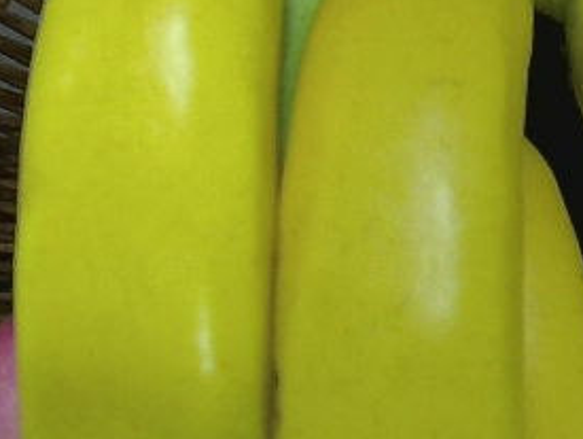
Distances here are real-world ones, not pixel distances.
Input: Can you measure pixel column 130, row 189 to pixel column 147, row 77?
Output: 0.6 inches
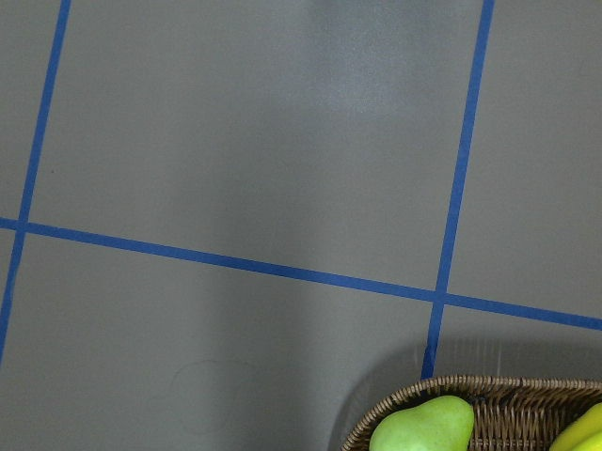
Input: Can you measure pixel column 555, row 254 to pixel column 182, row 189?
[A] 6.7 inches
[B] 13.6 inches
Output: [B]
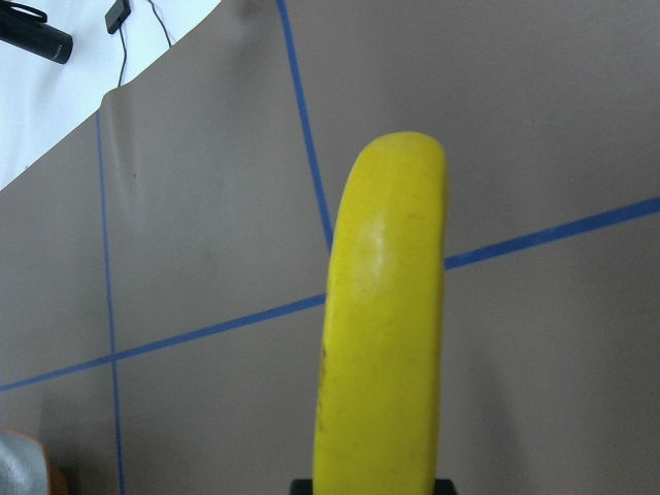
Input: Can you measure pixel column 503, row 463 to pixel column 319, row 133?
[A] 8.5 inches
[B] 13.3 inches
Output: [B]
